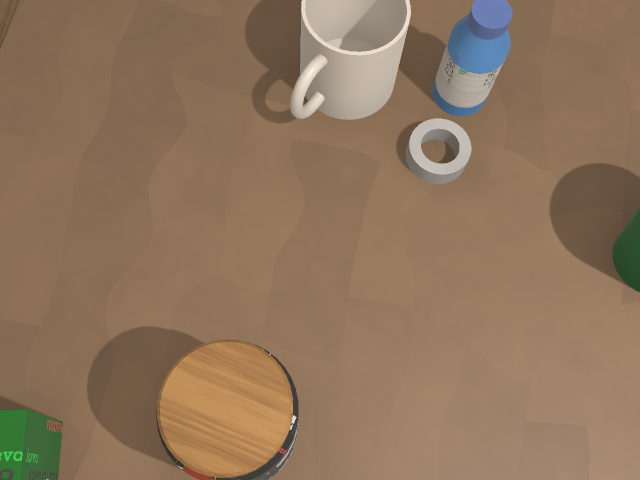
[request] Please determine how far apart the jar near column 228, row 412 and the mug near column 344, row 71 are.
[reply] 27.7 centimeters
[request] Which is further into the scene, the jar near column 228, row 412 or the point at column 377, row 71?
[reply] the point at column 377, row 71
[request] please estimate depth for the bottle near column 473, row 58
[reply] 55.8 centimeters
[request] Identify the one closer to the camera: the mug near column 344, row 71 or the point at column 266, row 393.
[reply] the point at column 266, row 393
[request] which one closer to camera, the point at column 245, row 377 or the point at column 296, row 26?
[reply] the point at column 245, row 377
[request] How far away does the point at column 535, row 95 sit from the point where this was shot?
[reply] 64.4 centimeters
[request] In three-dimensional space, how far apart are the bottle near column 473, row 58 and the point at column 245, row 377?
[reply] 30.1 centimeters
